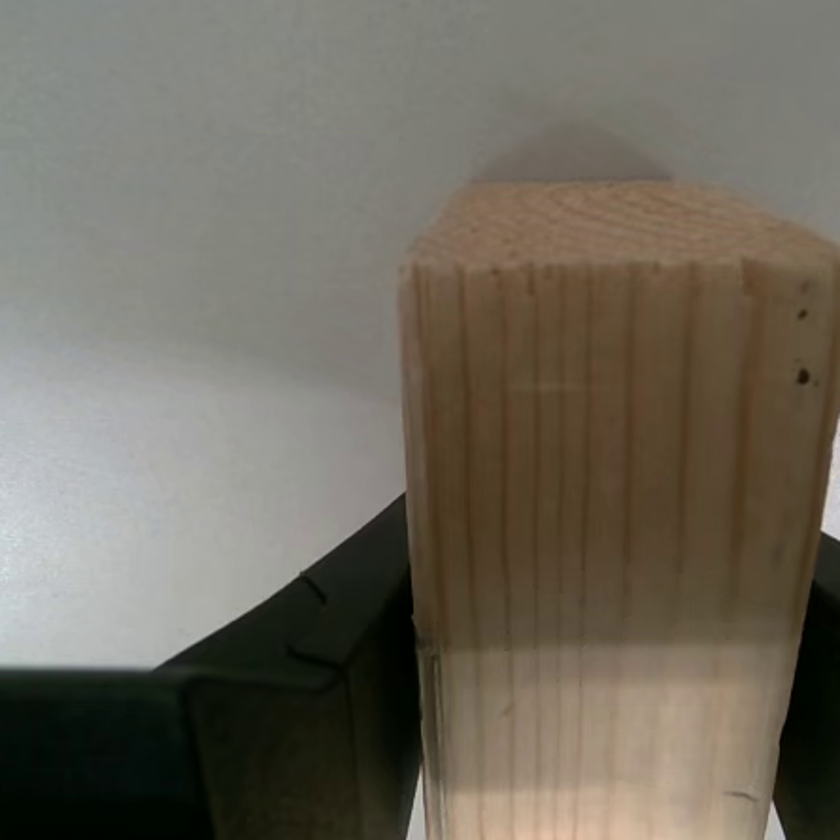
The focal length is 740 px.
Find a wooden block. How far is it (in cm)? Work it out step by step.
Pixel: (625, 350)
Endpoints: (410, 511), (822, 511)
Size in pixels = 822 − 410 = 412 px
Physical size ≈ 3.4 cm
Depth = focal length × physical size ÷ size in pixels = 740 × 3.4 ÷ 412 = 6.1 cm
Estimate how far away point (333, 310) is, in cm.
11.5
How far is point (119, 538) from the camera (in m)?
0.132
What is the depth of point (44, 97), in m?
0.103
